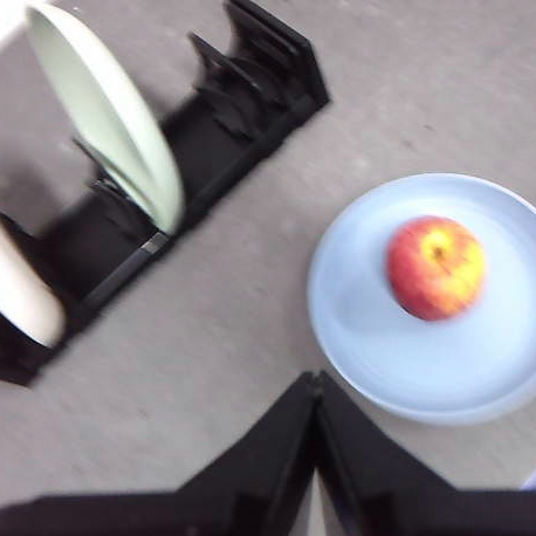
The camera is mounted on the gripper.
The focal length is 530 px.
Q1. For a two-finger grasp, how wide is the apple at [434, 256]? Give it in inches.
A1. around 3.0 in

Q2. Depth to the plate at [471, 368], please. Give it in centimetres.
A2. around 40.5 cm

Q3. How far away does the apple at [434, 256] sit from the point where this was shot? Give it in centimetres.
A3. around 40.6 cm

